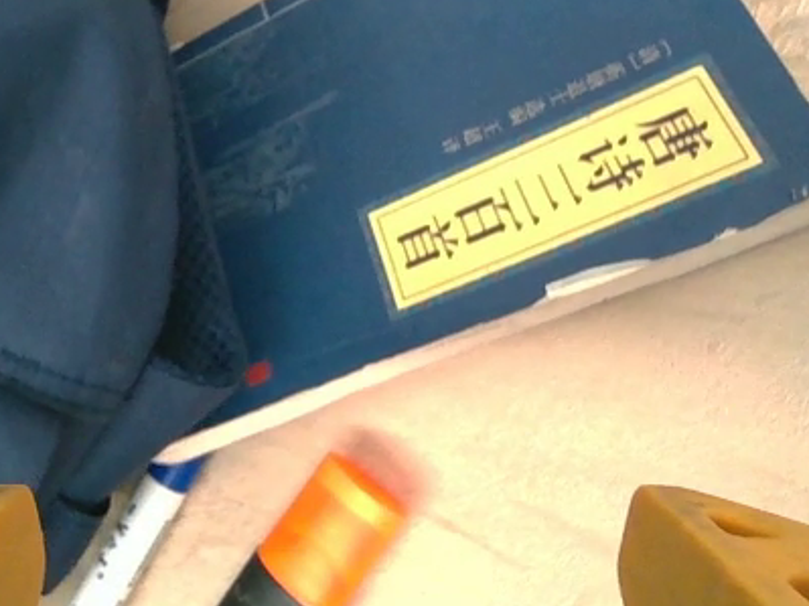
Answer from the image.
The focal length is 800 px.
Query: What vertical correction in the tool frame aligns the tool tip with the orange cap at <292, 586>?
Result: down 96 millimetres
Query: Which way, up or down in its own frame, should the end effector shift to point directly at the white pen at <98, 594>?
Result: down
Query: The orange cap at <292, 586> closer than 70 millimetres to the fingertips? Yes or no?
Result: no
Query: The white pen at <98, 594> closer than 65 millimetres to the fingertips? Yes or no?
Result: no
